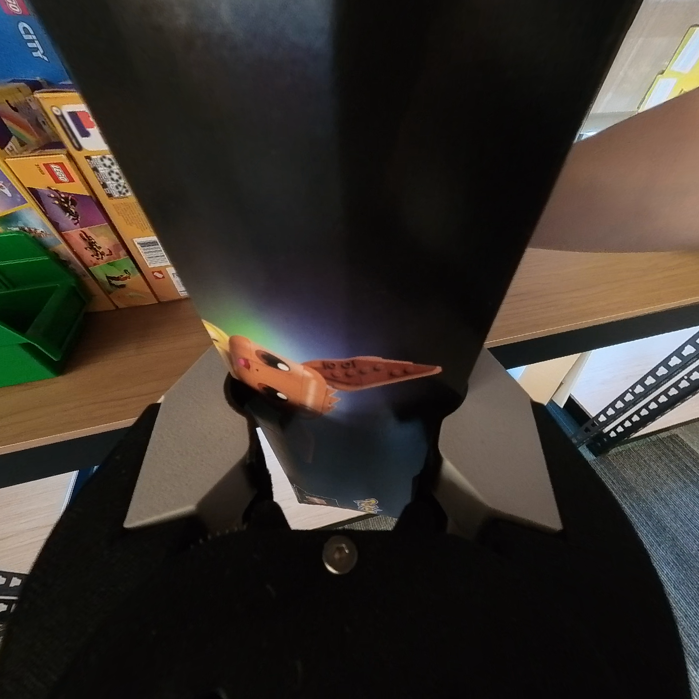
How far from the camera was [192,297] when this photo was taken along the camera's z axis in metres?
0.071

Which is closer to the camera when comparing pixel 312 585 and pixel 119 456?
pixel 312 585

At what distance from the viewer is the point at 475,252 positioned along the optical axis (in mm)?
56

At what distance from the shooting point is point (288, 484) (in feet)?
2.488

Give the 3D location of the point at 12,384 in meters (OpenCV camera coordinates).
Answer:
(-0.312, 0.032, 0.271)

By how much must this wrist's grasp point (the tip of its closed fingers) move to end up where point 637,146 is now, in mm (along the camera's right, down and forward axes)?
(169, -105, 19)

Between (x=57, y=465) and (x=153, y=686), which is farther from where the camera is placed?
(x=57, y=465)

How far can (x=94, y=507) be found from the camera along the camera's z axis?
61 mm

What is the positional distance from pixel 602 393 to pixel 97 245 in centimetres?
125.8

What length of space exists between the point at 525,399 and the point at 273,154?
88 millimetres

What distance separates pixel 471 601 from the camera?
0.045 meters

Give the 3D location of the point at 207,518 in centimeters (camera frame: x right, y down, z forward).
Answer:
(-3.0, 3.6, 6.3)

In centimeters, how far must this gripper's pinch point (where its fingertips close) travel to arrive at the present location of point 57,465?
31.4

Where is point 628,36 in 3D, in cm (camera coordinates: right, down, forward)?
(65.1, -72.8, 68.3)

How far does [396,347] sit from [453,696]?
57 mm

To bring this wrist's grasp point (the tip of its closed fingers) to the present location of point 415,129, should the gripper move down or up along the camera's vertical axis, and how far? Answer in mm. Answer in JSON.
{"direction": "up", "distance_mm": 18}

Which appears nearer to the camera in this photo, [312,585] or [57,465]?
[312,585]

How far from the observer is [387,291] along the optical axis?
0.202ft

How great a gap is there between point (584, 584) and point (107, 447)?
34.4 cm

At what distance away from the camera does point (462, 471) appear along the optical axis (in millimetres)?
67

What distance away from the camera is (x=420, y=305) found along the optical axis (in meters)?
0.064

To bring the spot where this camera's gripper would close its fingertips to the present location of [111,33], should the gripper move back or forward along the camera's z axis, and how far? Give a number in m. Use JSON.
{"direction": "back", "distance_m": 0.114}

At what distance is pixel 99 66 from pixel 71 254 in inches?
13.99

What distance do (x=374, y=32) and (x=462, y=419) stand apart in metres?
0.078

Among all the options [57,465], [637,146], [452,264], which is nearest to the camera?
[452,264]

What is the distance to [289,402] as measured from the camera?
0.093 m

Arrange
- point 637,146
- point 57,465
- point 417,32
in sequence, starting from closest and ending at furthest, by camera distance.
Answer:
point 417,32 → point 637,146 → point 57,465
